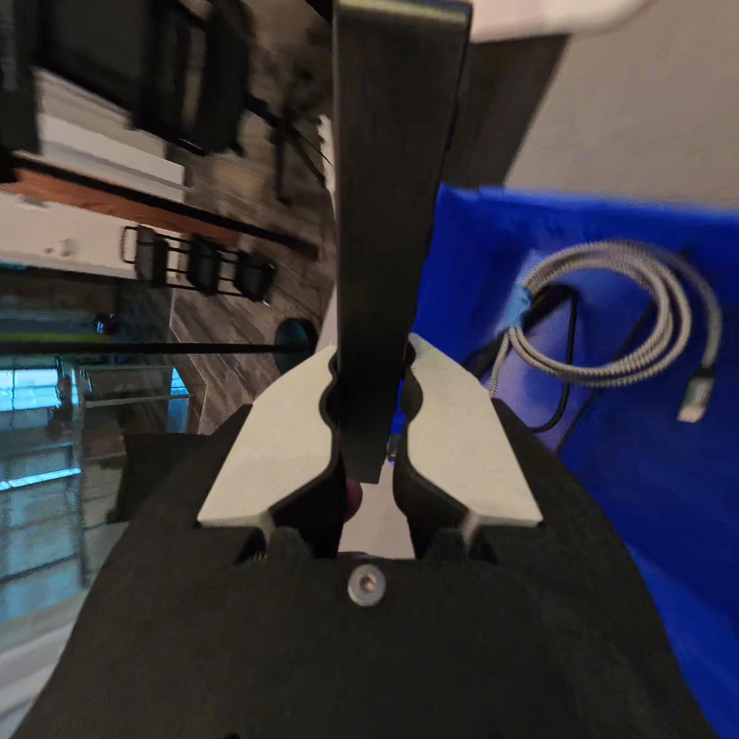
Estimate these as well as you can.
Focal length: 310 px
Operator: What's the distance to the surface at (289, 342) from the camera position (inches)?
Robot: 73.3 inches.
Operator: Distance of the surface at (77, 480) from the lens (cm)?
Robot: 404.3 centimetres.
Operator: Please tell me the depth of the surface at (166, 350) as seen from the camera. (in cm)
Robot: 137.8 centimetres.
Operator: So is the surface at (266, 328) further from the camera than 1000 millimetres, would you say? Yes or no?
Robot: Yes.
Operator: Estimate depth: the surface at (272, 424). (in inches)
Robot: 3.3 inches.
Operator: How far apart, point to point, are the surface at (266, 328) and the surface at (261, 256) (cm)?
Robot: 50.2 centimetres.
